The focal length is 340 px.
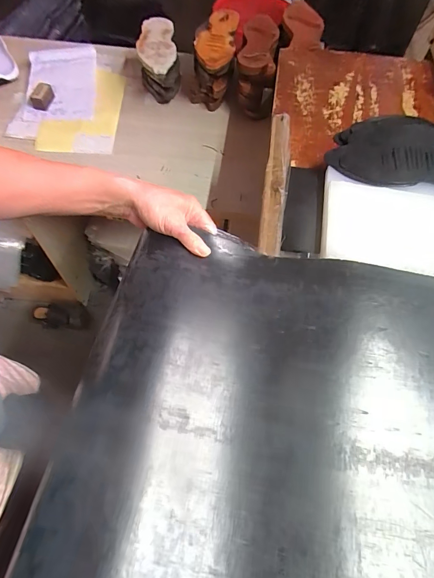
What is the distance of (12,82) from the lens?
103.6cm

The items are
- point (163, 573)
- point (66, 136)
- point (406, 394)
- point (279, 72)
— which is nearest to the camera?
point (163, 573)

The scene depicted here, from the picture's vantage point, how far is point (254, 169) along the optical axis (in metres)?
0.891

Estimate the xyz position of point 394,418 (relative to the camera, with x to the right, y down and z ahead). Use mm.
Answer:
(193, 141, 374)

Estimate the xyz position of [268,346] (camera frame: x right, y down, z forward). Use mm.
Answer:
(62, 70, 418)

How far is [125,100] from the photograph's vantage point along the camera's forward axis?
3.296 feet

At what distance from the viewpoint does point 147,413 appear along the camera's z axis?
354mm

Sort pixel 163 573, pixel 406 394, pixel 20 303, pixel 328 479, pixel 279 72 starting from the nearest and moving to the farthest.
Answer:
1. pixel 163 573
2. pixel 328 479
3. pixel 406 394
4. pixel 279 72
5. pixel 20 303

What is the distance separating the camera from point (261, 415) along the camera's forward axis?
38.1 cm

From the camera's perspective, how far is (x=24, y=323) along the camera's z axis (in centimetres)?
139.4

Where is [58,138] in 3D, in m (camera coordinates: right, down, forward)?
(-0.433, -0.413, 0.943)

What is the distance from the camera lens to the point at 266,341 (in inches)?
16.58

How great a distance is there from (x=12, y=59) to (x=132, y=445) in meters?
1.272

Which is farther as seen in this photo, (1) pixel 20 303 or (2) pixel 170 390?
(1) pixel 20 303

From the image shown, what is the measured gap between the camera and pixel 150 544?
30.3 cm

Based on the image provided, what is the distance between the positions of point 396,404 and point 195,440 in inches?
8.87

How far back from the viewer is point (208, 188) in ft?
2.856

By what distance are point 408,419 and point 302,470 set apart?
0.131 meters

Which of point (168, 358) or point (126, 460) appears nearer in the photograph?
point (126, 460)

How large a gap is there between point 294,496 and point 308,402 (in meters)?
0.094

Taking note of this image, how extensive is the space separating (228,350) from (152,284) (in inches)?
4.81

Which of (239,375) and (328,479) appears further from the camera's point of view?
(239,375)

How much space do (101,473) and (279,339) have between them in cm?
23.7
